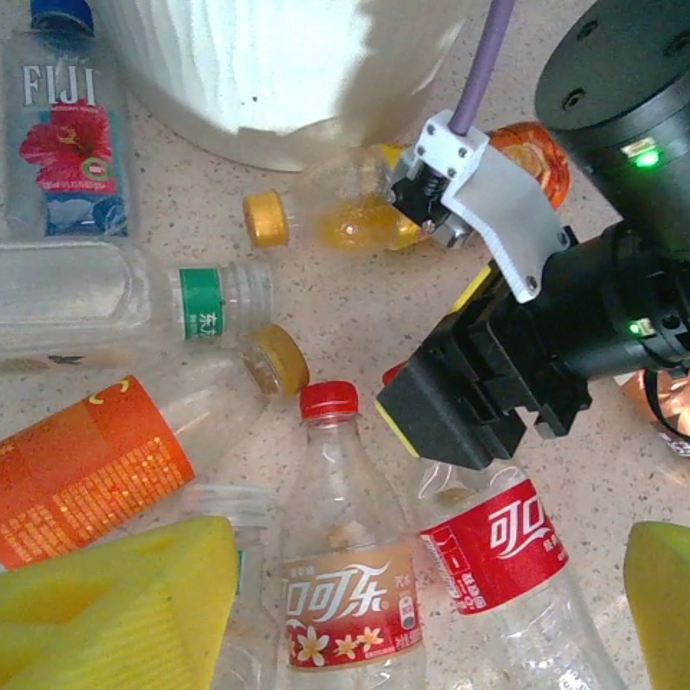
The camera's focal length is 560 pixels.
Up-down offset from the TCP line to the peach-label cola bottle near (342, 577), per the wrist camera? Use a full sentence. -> In gripper coordinates, the vertical delta from the gripper's pointing axis to the peach-label cola bottle near (342, 577) is 4.9 in down.
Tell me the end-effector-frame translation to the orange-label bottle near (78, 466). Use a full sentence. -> You'd move 5.6 in to the left, 2.9 in down and 4.3 in forward.
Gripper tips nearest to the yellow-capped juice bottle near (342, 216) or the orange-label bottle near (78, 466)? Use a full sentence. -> Between the yellow-capped juice bottle near (342, 216) and the orange-label bottle near (78, 466), the closer to the fingers is the orange-label bottle.
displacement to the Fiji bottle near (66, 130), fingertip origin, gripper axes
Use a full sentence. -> For the jaws to reach the Fiji bottle near (66, 130), they need to travel 7.1 in to the left, 1.7 in up and 8.7 in forward.
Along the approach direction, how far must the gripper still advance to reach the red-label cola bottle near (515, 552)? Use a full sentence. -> In the gripper's forward direction, the gap from the tips to the red-label cola bottle near (515, 552) measures 4.9 in.
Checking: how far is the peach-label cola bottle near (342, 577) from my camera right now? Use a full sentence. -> From the look of it, the peach-label cola bottle near (342, 577) is 9.4 in from the camera.
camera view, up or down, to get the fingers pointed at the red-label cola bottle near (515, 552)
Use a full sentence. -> To be aimed dead at the red-label cola bottle near (515, 552), I should move in my camera view down.
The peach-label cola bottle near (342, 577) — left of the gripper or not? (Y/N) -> Y
